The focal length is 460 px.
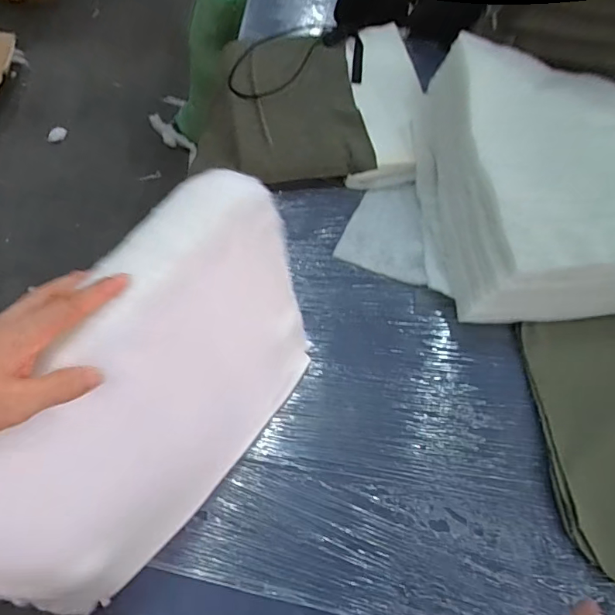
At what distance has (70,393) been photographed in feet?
1.141

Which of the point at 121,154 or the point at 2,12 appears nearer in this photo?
the point at 121,154

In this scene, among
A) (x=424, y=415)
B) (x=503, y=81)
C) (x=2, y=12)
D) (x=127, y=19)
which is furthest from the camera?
(x=2, y=12)

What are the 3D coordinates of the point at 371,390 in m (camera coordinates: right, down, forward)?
(0.110, 0.143, 0.786)

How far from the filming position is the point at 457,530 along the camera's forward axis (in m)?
0.685

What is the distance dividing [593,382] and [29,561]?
39.25 inches

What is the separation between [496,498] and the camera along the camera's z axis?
0.711 metres

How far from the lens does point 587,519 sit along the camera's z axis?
3.222ft

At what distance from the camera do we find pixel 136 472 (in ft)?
1.779

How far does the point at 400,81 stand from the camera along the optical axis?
104.1 cm

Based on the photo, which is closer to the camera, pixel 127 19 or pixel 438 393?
pixel 438 393

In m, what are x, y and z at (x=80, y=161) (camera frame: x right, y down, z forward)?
(-0.938, -0.603, 1.884)

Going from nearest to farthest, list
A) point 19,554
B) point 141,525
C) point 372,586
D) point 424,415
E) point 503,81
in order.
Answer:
point 19,554 < point 141,525 < point 372,586 < point 424,415 < point 503,81

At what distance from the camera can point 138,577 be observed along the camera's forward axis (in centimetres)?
63.5

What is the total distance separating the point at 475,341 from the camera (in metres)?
0.831

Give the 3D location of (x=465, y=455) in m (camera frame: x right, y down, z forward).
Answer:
(0.258, 0.243, 0.748)

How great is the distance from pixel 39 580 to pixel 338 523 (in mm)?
394

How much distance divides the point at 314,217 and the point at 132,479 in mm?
603

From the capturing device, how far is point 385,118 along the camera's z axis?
3.276ft

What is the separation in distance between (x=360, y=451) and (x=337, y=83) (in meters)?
0.779

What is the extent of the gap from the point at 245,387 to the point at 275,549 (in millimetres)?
239

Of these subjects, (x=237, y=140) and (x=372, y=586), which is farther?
(x=237, y=140)

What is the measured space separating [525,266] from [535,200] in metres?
0.129
